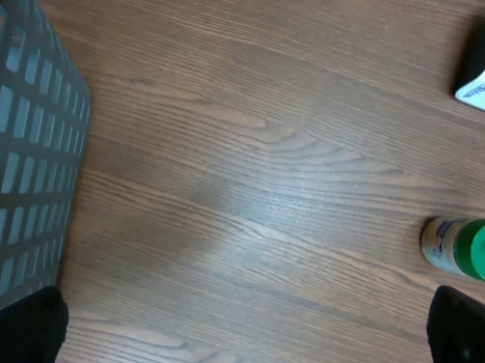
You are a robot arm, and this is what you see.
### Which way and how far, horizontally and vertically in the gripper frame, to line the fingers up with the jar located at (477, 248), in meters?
right: 0.253, then down: 0.135

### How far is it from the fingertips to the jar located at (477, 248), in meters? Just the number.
0.355

